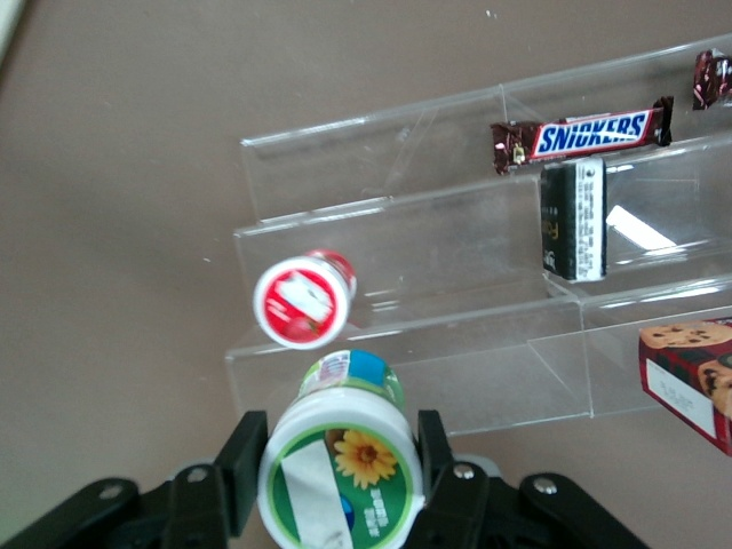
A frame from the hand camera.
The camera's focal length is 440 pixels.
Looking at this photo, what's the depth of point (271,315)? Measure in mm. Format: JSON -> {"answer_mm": 261}
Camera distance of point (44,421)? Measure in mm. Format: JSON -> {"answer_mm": 475}
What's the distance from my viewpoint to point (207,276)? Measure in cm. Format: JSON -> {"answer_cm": 44.0}
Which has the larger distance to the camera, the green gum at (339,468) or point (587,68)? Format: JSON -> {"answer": "point (587,68)"}
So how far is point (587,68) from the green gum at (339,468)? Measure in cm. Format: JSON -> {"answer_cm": 40.5}
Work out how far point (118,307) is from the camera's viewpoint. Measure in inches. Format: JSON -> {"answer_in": 17.8}
